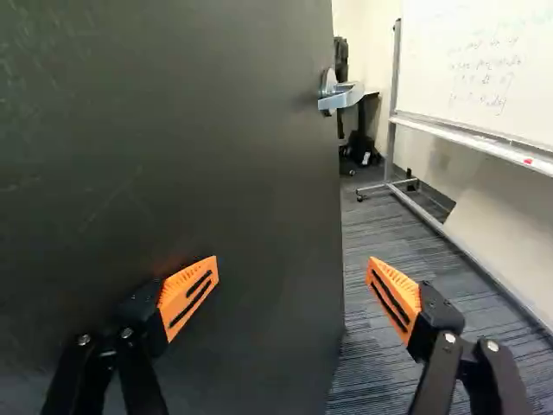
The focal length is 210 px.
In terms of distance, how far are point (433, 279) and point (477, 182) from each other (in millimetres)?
608

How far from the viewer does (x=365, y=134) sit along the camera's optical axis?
276.7 centimetres

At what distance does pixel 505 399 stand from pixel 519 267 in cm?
131.9

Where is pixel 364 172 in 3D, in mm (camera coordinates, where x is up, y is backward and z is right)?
(528, -2428, 951)

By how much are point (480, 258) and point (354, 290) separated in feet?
2.310

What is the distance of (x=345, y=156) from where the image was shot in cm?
293.3

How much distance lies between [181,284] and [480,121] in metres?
1.285

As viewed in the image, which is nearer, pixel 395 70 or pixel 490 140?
pixel 490 140

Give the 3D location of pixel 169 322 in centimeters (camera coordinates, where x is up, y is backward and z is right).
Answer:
(-6.5, -12.6, -7.0)

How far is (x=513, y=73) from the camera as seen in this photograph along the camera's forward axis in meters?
0.708

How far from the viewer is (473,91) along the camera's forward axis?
883 millimetres

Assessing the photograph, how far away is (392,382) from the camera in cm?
79.4

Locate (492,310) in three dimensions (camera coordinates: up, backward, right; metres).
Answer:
(-0.439, -0.934, 0.974)

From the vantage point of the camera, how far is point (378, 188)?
1907 mm

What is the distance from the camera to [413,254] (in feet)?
4.236

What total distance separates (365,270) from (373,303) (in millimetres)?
225

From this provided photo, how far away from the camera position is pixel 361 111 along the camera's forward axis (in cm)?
268.1

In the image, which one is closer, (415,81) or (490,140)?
(490,140)

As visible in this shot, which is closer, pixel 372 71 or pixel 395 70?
pixel 395 70

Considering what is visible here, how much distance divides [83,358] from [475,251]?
1.589m

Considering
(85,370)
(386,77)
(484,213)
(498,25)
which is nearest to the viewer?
(85,370)

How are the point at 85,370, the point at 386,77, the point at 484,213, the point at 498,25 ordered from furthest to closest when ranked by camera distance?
1. the point at 386,77
2. the point at 484,213
3. the point at 498,25
4. the point at 85,370

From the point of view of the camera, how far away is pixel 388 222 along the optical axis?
1.589 m
